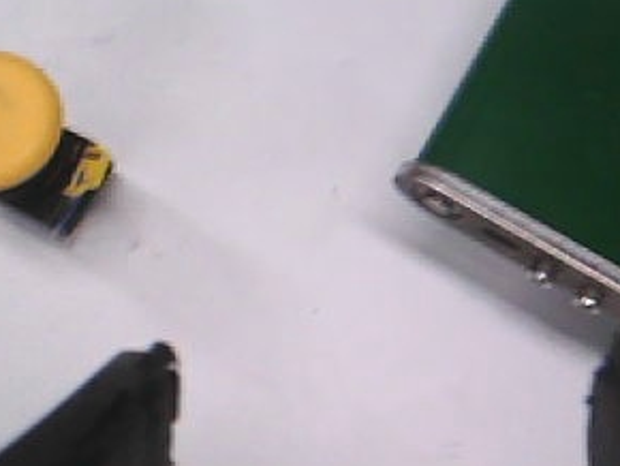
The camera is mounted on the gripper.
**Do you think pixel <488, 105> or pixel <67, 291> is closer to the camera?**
pixel <488, 105>

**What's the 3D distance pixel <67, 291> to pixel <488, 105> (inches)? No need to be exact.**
6

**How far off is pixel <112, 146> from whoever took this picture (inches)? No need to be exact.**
14

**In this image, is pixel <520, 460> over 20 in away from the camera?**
Nope

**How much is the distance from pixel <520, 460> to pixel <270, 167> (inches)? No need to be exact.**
5

